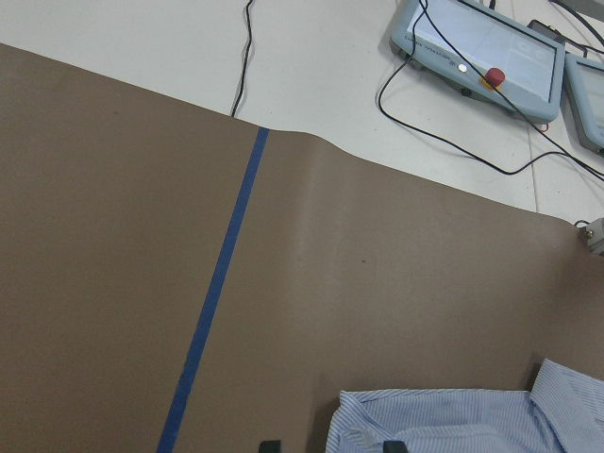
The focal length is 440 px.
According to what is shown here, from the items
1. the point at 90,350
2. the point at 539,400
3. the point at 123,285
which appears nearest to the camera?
the point at 90,350

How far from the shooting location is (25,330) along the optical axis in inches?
11.80

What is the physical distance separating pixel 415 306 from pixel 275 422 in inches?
6.19

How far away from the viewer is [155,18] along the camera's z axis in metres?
0.620

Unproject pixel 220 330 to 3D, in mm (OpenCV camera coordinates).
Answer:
(-62, 77, 334)

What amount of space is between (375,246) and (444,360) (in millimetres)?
114

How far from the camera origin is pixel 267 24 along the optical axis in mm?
677

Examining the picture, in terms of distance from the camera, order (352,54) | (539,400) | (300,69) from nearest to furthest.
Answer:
(539,400)
(300,69)
(352,54)

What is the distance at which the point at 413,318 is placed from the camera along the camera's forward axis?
38.2 centimetres

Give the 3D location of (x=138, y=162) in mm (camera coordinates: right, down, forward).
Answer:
(-144, -58, 384)

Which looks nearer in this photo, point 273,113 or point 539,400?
point 539,400

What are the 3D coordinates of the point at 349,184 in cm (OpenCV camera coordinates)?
(4.7, -4.4, 43.3)

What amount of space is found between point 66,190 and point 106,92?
0.362ft

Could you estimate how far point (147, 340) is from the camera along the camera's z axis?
12.50 inches

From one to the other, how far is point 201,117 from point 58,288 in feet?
0.659

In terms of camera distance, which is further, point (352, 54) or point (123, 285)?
point (352, 54)

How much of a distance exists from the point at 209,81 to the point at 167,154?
23.5cm

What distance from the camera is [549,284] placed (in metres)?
0.438

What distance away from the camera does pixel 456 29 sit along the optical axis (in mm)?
745

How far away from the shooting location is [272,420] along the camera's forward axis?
314 millimetres

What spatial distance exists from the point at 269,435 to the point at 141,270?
0.510 feet

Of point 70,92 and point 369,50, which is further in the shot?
point 369,50

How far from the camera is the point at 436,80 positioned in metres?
0.717
